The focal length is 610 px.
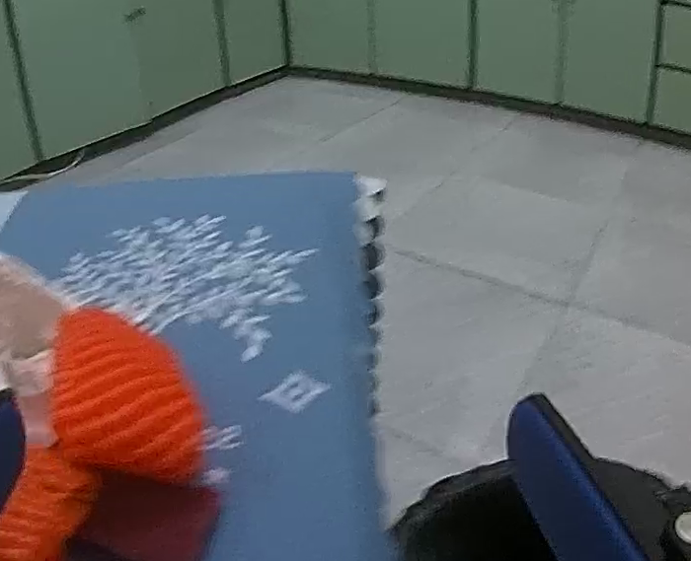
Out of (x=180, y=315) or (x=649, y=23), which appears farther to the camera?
(x=649, y=23)

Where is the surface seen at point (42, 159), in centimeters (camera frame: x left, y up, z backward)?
(101.2, 40.3, -182.0)

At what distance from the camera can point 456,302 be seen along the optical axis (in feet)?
4.091

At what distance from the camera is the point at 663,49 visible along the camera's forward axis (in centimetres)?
178.4

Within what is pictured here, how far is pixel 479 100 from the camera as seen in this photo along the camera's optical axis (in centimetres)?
231.3

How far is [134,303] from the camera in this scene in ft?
1.284

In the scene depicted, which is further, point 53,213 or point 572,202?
point 572,202

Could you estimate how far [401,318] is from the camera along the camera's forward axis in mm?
1202

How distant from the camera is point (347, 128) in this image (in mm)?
2117

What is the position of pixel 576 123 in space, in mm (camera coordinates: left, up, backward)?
(-887, 572, -2114)

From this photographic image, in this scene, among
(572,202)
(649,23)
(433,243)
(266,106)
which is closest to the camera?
(433,243)

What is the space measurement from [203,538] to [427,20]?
2.340 meters

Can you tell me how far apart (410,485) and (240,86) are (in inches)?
83.16

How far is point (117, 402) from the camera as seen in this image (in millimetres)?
234

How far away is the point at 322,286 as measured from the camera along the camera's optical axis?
404 mm

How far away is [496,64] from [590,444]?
169.1 cm

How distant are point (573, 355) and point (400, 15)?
5.670 feet

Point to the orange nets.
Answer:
[107, 411]
